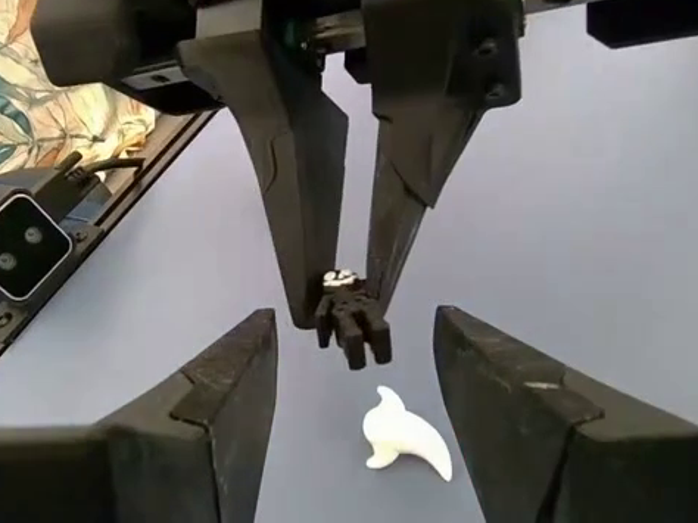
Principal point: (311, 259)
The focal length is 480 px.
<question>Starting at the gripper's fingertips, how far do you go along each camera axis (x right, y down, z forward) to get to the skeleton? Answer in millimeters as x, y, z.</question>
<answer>-1, -1, -3</answer>
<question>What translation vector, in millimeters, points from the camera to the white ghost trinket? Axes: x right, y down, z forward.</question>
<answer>33, 60, 162</answer>
